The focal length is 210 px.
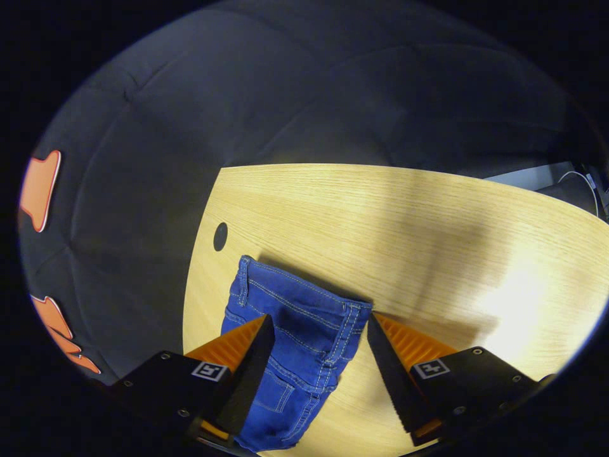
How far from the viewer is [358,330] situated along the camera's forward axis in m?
0.119

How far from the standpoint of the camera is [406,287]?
0.125m

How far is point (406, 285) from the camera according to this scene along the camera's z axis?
126 millimetres

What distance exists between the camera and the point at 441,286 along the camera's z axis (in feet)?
0.353

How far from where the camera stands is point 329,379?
4.57 inches

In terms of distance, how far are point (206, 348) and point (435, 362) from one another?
0.345 feet

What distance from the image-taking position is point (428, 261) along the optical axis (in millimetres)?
119

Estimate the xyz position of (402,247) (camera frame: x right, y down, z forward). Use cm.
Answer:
(7.2, 1.5, 13.6)

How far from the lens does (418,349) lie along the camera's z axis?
6.7 centimetres

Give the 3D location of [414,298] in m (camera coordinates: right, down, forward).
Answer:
(0.076, 0.055, 0.118)

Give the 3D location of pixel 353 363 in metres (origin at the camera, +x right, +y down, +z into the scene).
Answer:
(0.037, 0.119, 0.122)

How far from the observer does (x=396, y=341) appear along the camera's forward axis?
79mm

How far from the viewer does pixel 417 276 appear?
4.81 inches

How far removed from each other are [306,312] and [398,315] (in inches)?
2.69
